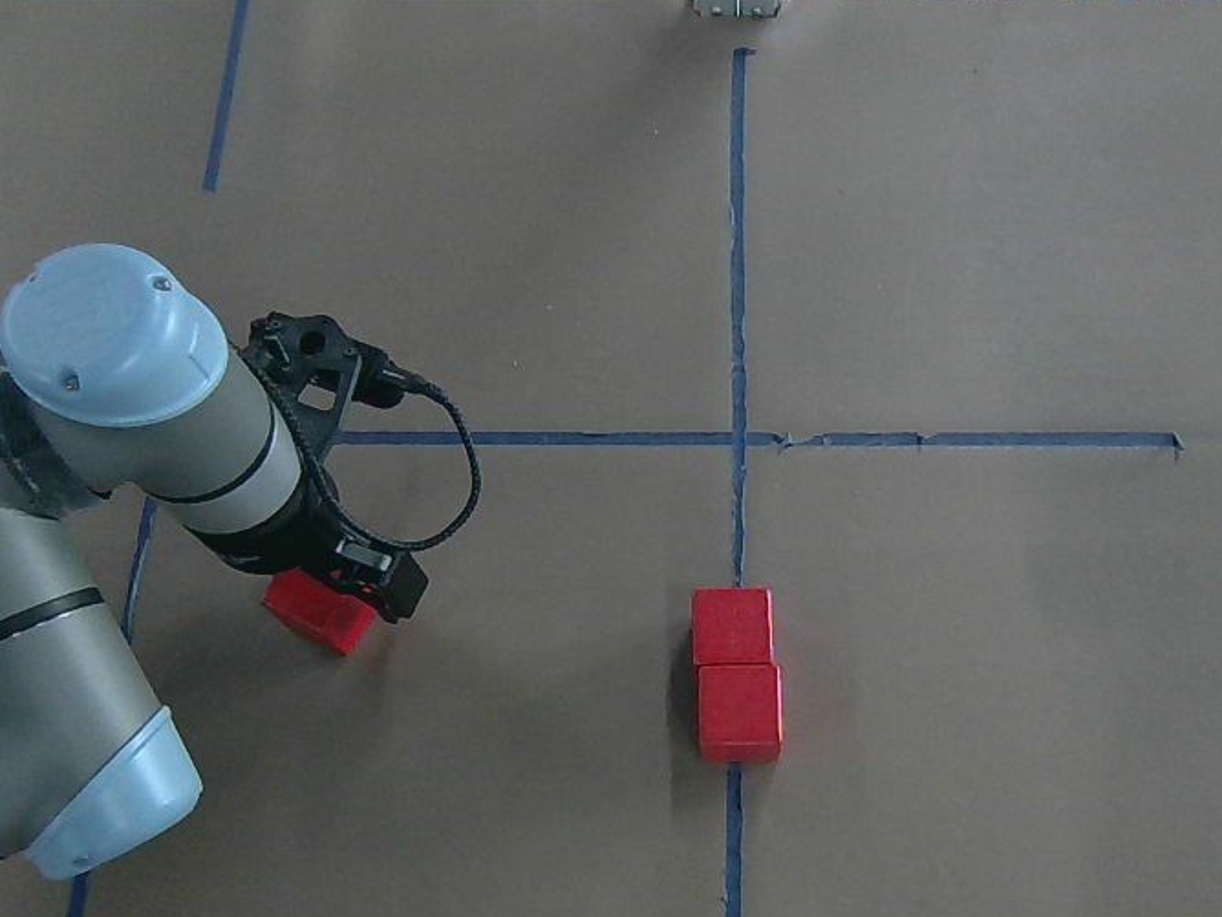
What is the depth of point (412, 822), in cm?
79.9
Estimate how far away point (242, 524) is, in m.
0.646
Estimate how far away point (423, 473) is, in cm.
88.7
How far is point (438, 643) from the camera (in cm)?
84.3
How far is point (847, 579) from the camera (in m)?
0.862
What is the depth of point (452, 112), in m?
0.989
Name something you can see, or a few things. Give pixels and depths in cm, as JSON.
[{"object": "red block", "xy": [730, 623], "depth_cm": 79.4}, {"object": "red block from side", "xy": [739, 705], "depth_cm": 77.9}]
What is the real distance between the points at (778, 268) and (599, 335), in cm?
14.2
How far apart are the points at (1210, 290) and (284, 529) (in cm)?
66.9
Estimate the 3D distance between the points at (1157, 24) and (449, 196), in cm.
58.0
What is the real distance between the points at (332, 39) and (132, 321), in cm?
60.8
